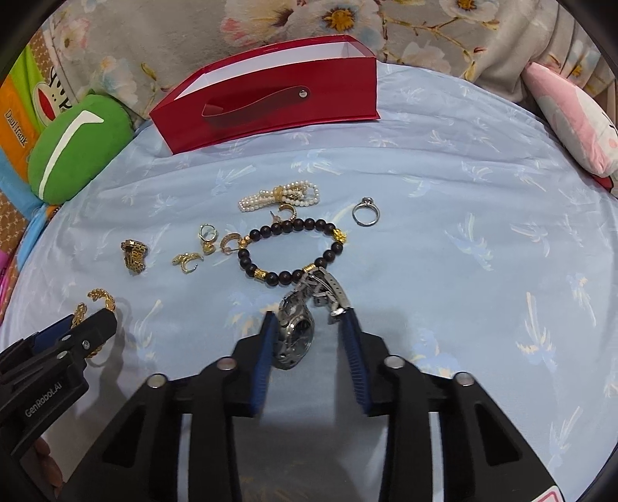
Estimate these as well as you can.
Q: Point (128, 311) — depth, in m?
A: Depth: 0.15m.
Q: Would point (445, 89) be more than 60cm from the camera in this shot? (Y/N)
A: N
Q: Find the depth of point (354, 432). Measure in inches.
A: Estimated at 4in.
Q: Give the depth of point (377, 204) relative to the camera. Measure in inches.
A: Roughly 7in.
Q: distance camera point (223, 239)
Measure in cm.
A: Depth: 17cm.
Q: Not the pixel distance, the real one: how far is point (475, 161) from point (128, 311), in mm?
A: Close to 372mm.
